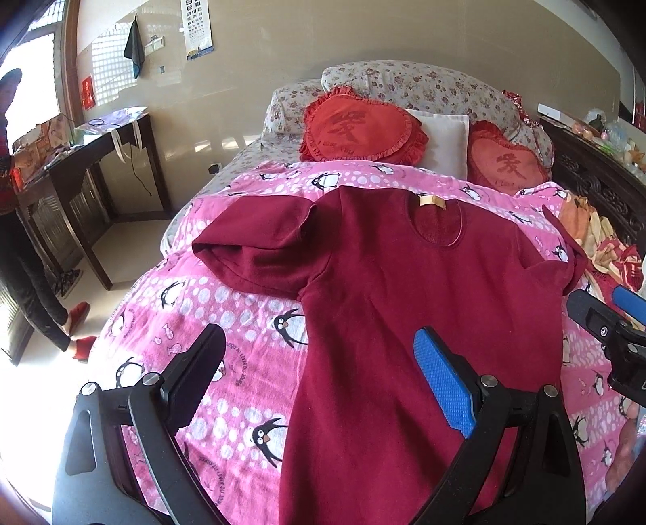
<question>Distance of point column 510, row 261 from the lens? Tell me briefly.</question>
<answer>I'd say 28.5 centimeters.</answer>
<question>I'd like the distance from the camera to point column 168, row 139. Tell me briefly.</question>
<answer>Approximately 125.5 centimeters.</answer>
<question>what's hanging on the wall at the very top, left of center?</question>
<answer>It's a paper wall calendar.</answer>
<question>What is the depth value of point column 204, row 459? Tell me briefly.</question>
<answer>It's roughly 16.9 centimeters from the lens.</answer>
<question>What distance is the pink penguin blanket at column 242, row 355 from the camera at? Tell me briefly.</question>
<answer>Somewhere near 25.7 centimeters.</answer>
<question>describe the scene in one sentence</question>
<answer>A bedroom seen from between black gripper jaws, with a garment laid out on a bed, pillows at the headboard and a person standing off to the left.</answer>
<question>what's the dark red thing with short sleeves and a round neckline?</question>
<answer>It's a short-sleeved top or dress laid flat.</answer>
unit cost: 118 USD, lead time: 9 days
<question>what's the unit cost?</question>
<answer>118 USD</answer>
